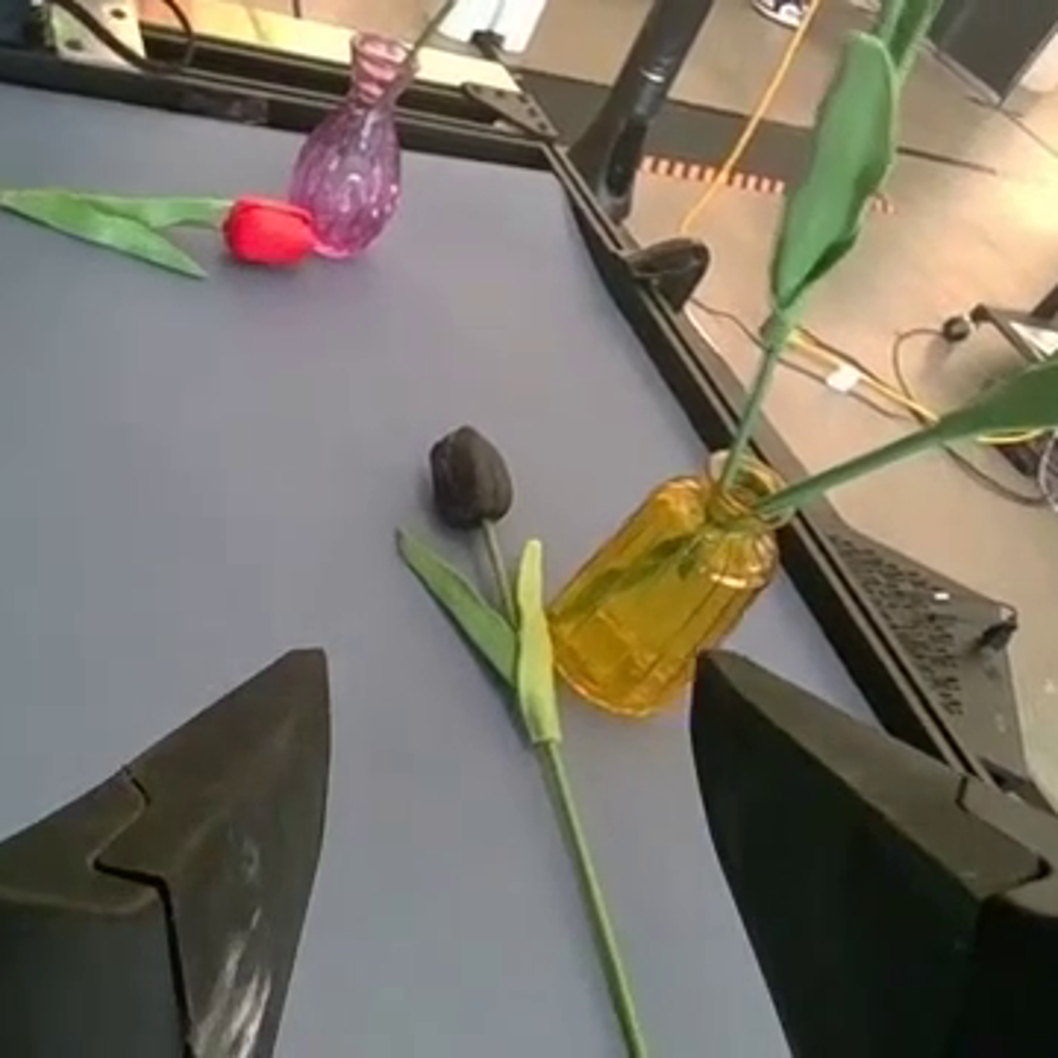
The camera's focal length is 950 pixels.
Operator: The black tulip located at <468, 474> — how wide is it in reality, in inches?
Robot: 1.3
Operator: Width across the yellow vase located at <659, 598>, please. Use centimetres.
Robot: 5.7
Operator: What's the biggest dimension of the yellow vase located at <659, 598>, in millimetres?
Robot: 117
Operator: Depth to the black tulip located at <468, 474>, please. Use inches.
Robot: 16.6
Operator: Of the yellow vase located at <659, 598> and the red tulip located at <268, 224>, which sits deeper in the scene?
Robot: red tulip
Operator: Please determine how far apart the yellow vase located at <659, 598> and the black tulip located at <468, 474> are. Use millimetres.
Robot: 104
